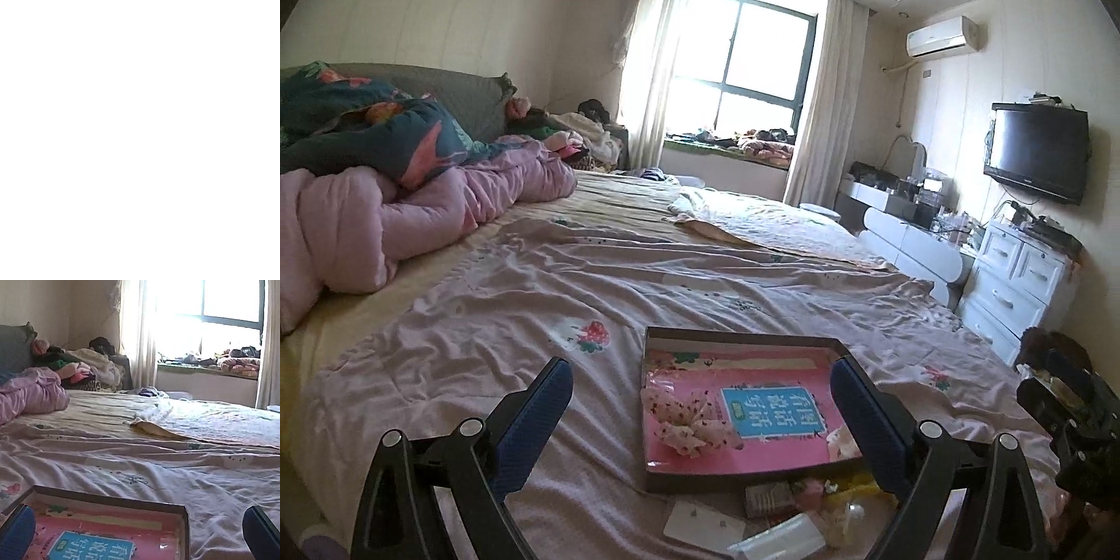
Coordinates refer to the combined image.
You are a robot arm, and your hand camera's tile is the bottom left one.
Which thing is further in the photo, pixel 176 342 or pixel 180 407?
pixel 176 342

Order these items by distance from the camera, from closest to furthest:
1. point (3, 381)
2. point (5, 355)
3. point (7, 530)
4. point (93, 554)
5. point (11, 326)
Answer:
point (7, 530)
point (93, 554)
point (3, 381)
point (5, 355)
point (11, 326)

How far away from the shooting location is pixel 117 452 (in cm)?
77.3

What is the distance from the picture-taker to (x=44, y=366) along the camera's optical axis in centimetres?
228.4

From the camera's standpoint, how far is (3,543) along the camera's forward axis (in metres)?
0.07

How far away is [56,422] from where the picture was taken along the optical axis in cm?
113.9

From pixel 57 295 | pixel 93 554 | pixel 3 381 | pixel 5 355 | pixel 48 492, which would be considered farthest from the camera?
pixel 57 295

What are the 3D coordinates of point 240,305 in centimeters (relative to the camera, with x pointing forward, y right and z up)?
(309.7, 137.0, 158.0)

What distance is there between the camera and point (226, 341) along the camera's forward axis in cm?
321.9

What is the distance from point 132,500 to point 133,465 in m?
0.22

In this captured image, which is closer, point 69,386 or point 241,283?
point 69,386

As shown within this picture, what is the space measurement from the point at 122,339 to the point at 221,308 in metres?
1.45

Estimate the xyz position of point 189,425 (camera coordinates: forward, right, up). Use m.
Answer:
(1.155, 0.224, -0.023)

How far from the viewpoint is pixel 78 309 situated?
3.13m

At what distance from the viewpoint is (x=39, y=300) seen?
2536mm

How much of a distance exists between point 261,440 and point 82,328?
281.2 centimetres

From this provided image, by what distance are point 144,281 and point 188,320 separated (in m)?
0.85

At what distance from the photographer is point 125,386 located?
2.90m

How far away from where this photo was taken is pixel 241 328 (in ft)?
10.33

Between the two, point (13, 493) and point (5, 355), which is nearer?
point (13, 493)

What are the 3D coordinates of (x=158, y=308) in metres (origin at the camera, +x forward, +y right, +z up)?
(2.865, 0.219, 1.337)

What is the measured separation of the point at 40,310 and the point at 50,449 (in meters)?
2.44

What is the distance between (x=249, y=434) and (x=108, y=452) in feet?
2.06
